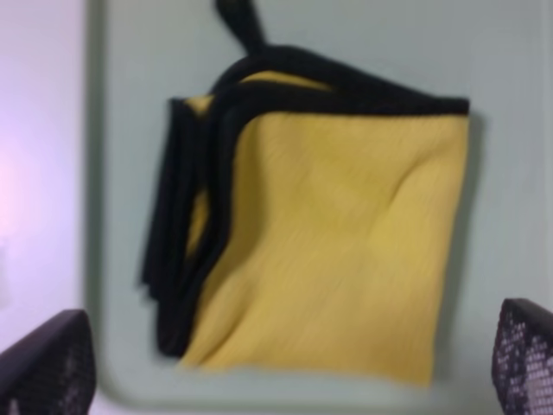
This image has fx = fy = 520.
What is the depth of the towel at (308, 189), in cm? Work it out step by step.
Actual span ≈ 16.1 cm
Endpoints: (280, 367), (329, 60)
Apparent span = √((329 − 280)² + (367 − 60)²) = 311 px
Distance from the camera = focal length × actual span ÷ apparent span = 520 × 16.1 ÷ 311 = 26.9 cm
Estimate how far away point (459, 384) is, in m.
0.278
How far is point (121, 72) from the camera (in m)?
0.281
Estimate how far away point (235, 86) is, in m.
0.265
